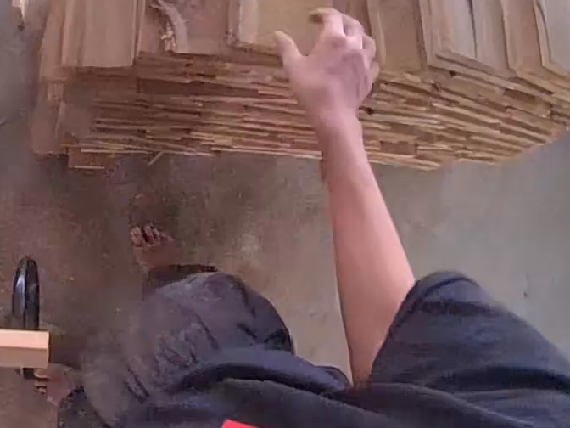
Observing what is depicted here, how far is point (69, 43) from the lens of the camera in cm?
66.3

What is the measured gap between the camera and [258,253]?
58.27 inches

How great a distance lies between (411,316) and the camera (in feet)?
1.190

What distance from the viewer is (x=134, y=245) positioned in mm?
1357

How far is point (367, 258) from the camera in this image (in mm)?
481

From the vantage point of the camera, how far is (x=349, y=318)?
0.474 meters

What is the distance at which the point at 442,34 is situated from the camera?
66.2cm

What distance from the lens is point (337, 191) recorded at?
0.495 m

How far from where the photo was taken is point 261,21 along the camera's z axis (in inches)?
25.55
